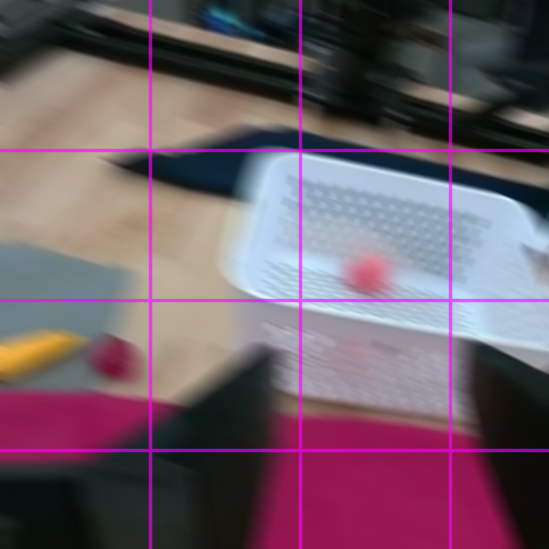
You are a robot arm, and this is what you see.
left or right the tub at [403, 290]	Right.
